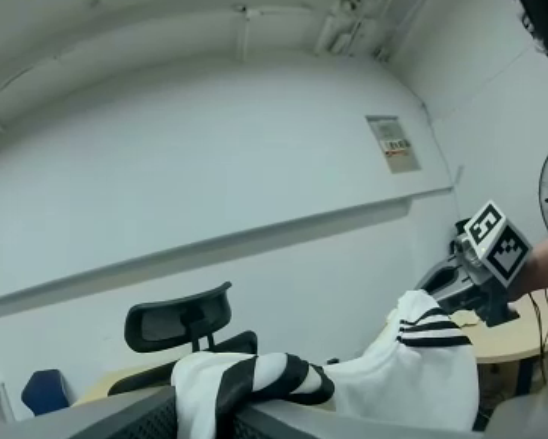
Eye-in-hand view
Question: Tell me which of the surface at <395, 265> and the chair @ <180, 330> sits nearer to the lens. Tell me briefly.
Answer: The chair @ <180, 330> is closer.

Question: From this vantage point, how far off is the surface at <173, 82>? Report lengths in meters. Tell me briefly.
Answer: Approximately 1.715 m.

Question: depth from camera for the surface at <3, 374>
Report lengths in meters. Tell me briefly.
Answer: Roughly 0.722 m.

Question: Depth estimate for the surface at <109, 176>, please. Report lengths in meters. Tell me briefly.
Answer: 1.357 m from the camera.

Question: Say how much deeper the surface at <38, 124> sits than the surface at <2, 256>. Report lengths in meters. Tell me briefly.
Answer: Just about 0.367 m.

